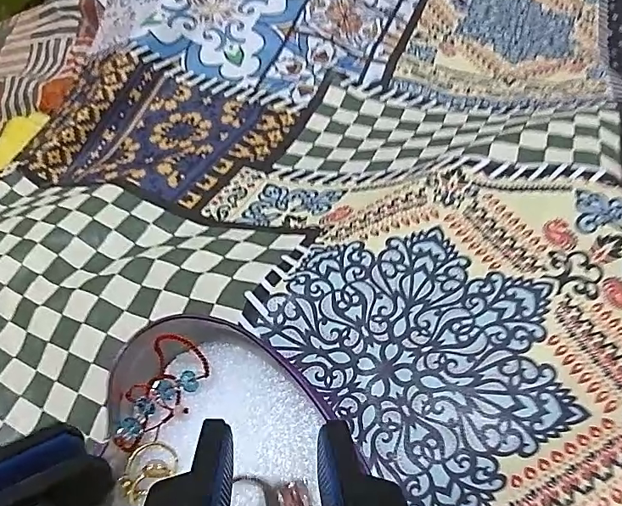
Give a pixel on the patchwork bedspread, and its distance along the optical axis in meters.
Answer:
(454, 172), 0.250 meters

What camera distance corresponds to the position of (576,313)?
0.18 meters

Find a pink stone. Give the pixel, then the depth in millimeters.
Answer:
(278, 505), 142 millimeters

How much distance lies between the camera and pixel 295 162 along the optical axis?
32.0 cm

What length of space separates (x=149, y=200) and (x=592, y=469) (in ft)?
0.83

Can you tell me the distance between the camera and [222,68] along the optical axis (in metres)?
0.37

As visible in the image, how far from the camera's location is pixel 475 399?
6.65 inches

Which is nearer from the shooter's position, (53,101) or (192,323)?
(192,323)

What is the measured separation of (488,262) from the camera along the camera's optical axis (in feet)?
0.68

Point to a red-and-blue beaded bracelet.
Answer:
[161, 385]

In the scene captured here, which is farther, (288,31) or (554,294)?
(288,31)

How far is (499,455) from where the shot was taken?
155mm

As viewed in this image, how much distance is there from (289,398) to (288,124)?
22.7 cm

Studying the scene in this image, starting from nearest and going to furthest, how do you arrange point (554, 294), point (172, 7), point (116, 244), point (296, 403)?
1. point (296, 403)
2. point (554, 294)
3. point (116, 244)
4. point (172, 7)

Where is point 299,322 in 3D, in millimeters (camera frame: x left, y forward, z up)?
(4, 202, -27)

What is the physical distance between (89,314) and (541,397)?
19.3 cm

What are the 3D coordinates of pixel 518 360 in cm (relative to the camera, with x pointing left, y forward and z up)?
(-7.5, 17.4, -3.7)

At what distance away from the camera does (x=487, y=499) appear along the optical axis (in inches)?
5.59

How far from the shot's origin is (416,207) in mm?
236

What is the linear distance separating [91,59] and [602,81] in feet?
1.43
